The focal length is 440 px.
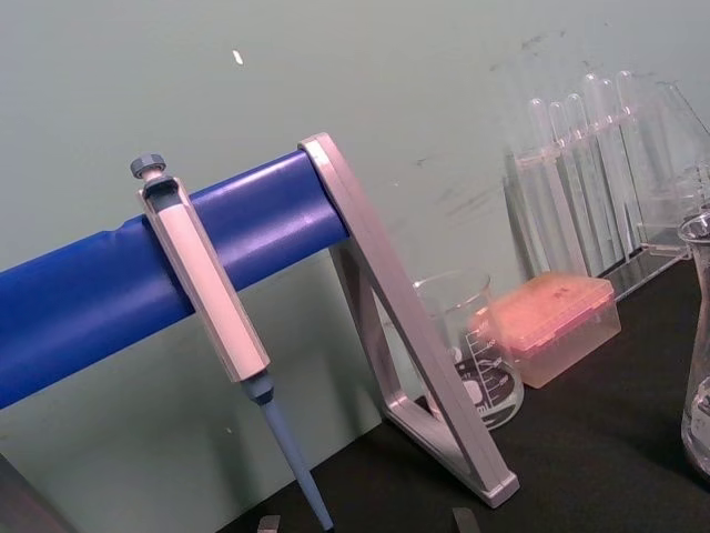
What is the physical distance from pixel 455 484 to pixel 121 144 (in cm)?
46.1

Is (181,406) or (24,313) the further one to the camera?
(181,406)

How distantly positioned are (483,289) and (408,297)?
15.1cm

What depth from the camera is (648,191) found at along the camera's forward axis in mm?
669

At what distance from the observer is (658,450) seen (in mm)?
375

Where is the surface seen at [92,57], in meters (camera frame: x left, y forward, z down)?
(0.248, 0.406, -0.190)

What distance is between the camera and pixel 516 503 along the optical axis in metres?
0.375

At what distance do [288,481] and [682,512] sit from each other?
14.73 inches

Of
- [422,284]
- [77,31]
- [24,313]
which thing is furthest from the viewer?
[422,284]

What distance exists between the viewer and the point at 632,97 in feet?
2.187

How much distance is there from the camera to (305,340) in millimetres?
503

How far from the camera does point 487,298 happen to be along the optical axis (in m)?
0.460

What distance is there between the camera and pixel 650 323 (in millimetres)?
522

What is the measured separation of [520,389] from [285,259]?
325 mm

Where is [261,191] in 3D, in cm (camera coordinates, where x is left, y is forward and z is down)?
(6.4, 29.4, -4.6)

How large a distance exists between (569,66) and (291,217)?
0.551 meters

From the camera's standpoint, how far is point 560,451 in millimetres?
407

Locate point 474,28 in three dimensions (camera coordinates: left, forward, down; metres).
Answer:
(-0.153, 0.566, -0.302)

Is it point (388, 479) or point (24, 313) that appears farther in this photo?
point (388, 479)

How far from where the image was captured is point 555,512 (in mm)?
357

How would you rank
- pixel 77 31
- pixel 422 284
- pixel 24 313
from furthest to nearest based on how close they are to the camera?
pixel 422 284 > pixel 77 31 > pixel 24 313

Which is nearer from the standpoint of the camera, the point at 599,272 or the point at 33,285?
the point at 33,285

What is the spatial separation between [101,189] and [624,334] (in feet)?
1.966
